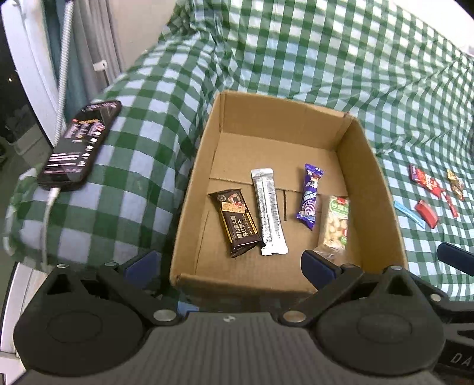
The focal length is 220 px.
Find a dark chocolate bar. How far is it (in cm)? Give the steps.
Location: (239, 225)
Endpoints: (223, 224), (250, 215)
Size in pixels = √((250 − 223)² + (224 − 215)²) = 28 px
Actual size ≈ 4.3 cm
Depth = focal length × actual size ÷ size in pixels = 220 × 4.3 ÷ 28 = 33.8 cm
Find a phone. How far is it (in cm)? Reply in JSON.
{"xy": [70, 163], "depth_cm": 20.2}
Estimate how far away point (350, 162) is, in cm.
38.7
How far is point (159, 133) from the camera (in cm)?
29.1
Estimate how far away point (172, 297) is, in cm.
29.5
